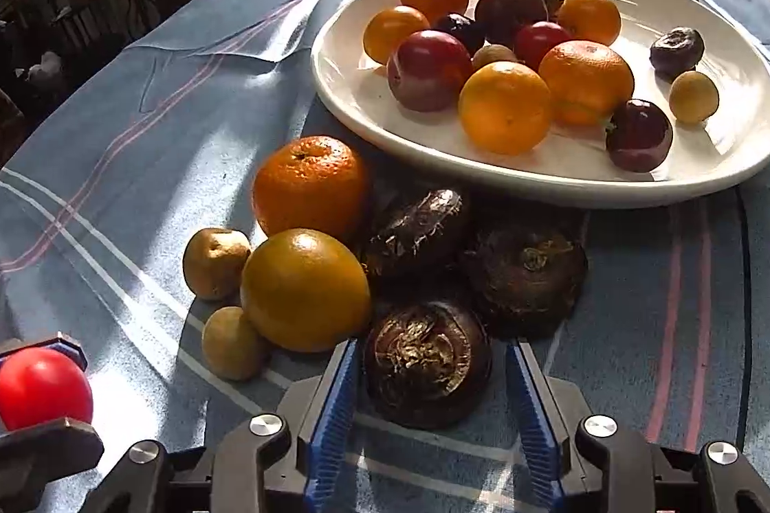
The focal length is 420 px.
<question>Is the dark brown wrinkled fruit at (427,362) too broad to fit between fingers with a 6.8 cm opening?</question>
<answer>Nope</answer>
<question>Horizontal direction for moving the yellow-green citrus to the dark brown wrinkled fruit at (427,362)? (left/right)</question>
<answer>Right</answer>
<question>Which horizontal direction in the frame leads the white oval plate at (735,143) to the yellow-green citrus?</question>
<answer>Left</answer>
